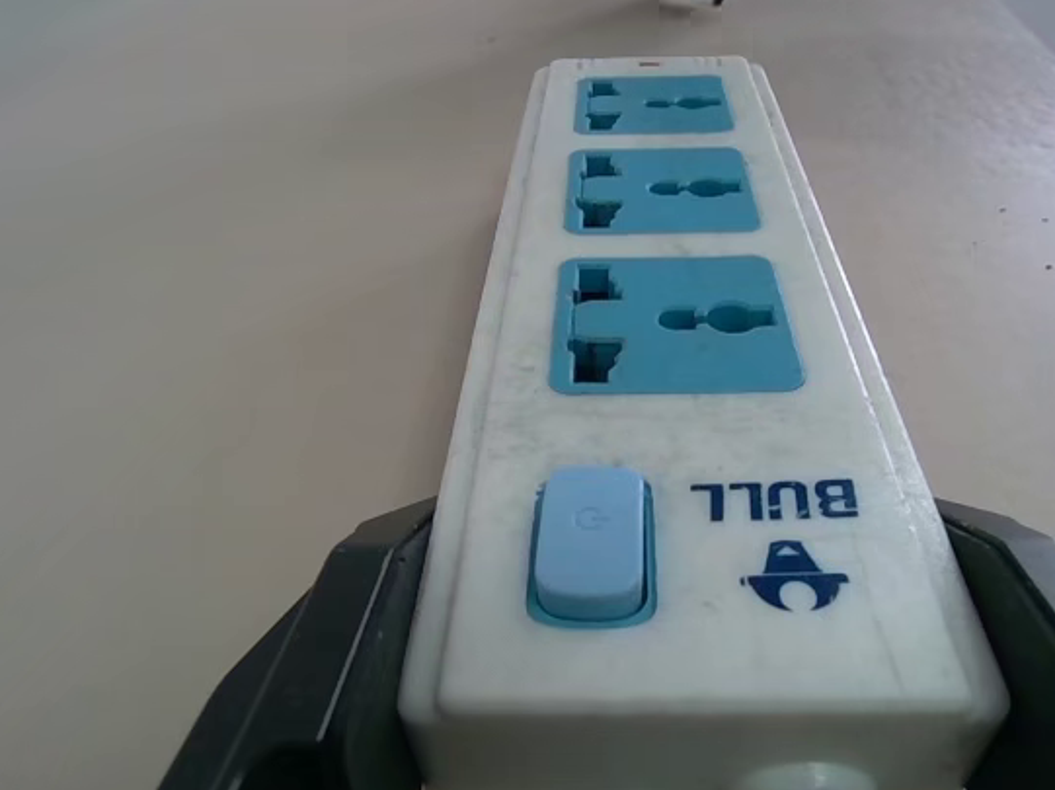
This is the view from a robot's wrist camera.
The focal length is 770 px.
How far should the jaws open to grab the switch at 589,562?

Around 1.1 cm, I'd say.

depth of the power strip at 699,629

Roughly 7.5 cm from the viewpoint.

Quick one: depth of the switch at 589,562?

That's 7.7 cm.

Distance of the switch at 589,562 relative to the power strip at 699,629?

Close to 1.3 cm.

